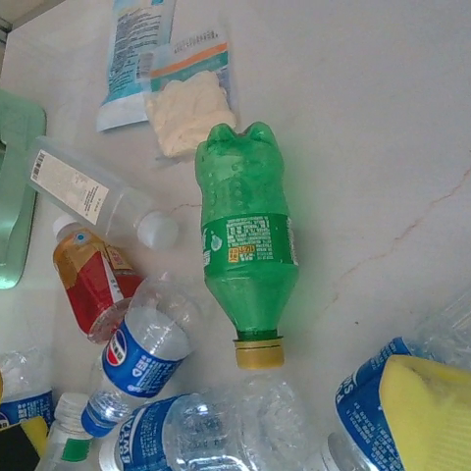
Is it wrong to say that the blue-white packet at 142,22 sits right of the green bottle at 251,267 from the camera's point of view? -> Yes
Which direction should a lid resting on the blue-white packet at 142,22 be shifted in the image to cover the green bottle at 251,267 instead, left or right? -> Right
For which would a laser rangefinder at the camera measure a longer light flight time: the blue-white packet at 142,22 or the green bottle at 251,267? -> The blue-white packet
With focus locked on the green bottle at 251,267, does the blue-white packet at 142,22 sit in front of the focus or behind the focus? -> Behind the focus
